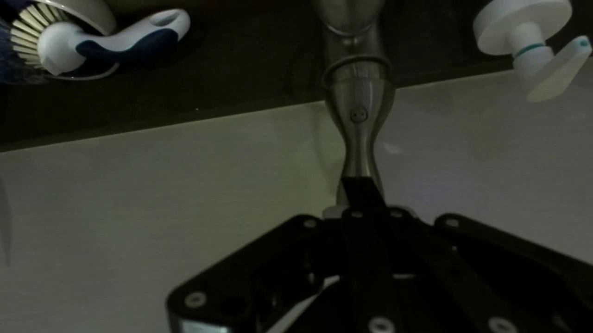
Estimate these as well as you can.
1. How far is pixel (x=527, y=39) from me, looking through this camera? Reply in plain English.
It's 235 mm away.
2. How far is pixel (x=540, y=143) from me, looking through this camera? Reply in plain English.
It's 302 mm away.
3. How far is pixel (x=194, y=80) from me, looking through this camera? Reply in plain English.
It's 373 mm away.
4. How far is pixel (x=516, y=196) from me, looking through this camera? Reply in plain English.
It's 294 mm away.
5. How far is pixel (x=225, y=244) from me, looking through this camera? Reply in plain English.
It's 332 mm away.
